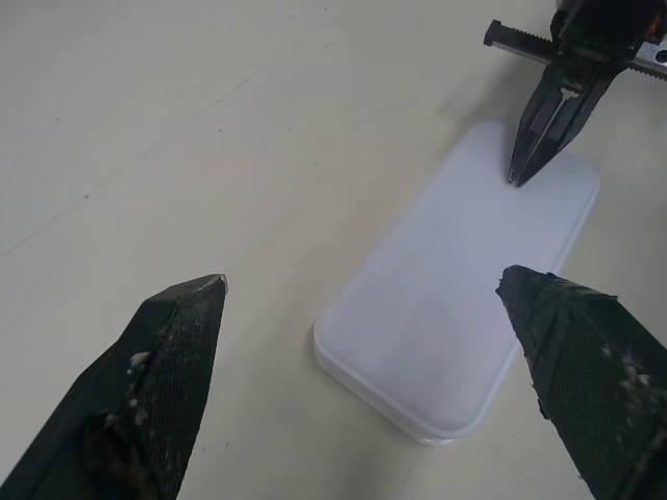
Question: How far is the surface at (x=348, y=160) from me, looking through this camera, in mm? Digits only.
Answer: 280

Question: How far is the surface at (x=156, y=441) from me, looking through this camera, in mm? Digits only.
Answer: 64

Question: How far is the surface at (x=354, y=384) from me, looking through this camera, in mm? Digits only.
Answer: 199

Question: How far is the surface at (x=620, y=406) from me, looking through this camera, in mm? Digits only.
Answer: 63

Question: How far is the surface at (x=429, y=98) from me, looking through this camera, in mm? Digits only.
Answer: 313

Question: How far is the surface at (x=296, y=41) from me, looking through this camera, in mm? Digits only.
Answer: 357

